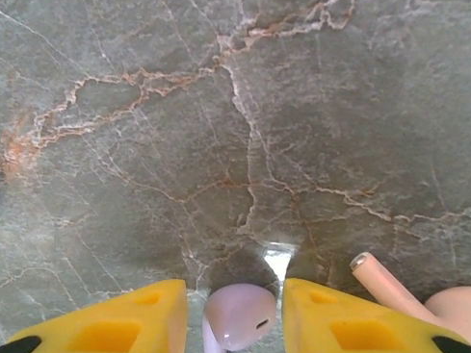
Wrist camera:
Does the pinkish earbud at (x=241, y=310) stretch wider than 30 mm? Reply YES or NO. NO
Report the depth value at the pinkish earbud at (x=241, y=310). 88 mm
